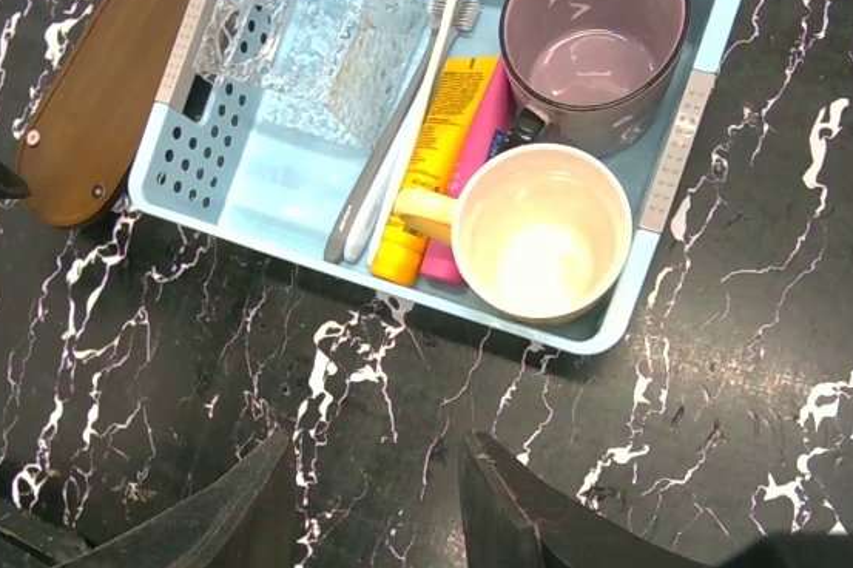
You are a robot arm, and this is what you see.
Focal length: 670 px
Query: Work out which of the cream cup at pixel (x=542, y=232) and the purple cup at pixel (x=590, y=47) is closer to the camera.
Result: The cream cup
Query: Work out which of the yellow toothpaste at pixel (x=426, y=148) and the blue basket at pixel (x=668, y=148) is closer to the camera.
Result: The blue basket
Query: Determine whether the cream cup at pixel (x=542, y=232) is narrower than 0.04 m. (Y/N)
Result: N
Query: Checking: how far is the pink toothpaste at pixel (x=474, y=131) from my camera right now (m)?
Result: Roughly 0.39 m
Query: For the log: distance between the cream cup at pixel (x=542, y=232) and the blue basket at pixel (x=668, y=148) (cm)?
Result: Roughly 7 cm
